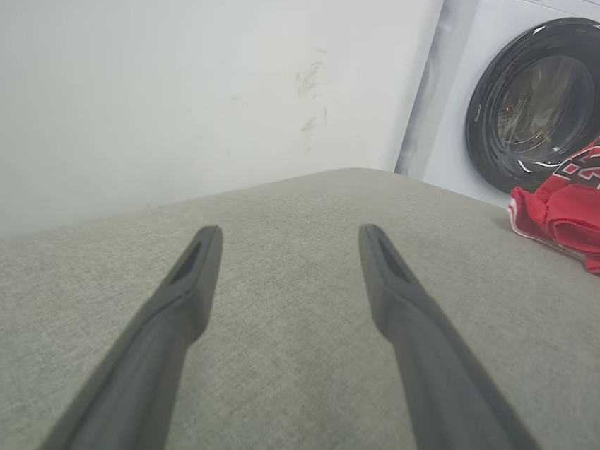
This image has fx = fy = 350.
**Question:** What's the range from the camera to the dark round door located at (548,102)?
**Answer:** 92.5 centimeters

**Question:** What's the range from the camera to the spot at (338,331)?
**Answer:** 17.9 centimeters

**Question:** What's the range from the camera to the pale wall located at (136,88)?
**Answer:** 42.2 centimeters

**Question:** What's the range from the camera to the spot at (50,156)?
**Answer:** 37.9 centimeters

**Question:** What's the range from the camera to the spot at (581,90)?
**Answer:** 88.0 centimeters

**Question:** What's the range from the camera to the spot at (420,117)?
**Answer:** 106.8 centimeters

